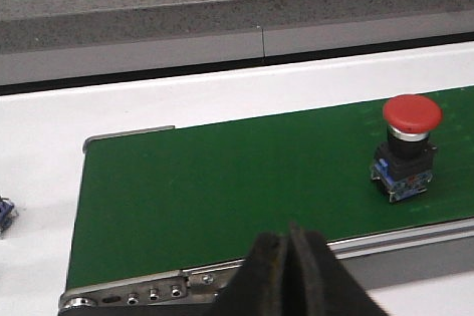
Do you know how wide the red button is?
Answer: About 0.039 m
